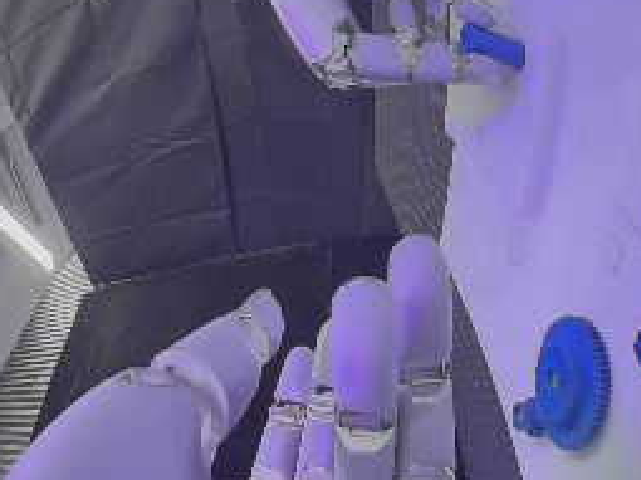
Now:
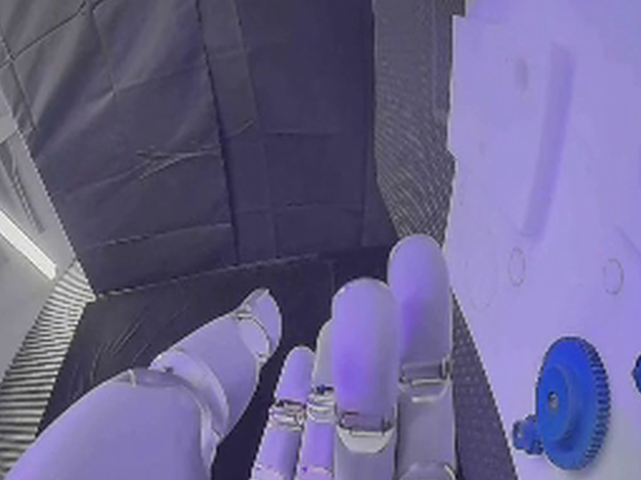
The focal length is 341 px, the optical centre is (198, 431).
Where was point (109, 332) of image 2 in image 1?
[107, 324]
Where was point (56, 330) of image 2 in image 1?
[53, 322]
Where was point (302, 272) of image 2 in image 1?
[301, 260]
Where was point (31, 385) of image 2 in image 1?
[29, 378]
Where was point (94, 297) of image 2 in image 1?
[92, 288]
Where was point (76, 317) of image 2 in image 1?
[74, 309]
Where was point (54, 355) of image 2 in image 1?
[51, 347]
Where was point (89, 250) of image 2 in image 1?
[86, 240]
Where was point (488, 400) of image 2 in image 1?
[488, 384]
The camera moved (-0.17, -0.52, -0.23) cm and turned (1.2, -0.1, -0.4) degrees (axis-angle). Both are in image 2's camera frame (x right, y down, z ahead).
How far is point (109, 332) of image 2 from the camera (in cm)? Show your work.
In image 1: (107, 324)
Lens distortion: too large to triangulate
Depth by eye ≈ 133.8 cm
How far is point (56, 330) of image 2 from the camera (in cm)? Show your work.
In image 1: (53, 322)
Lens distortion: too large to triangulate
Depth by eye ≈ 148.4 cm
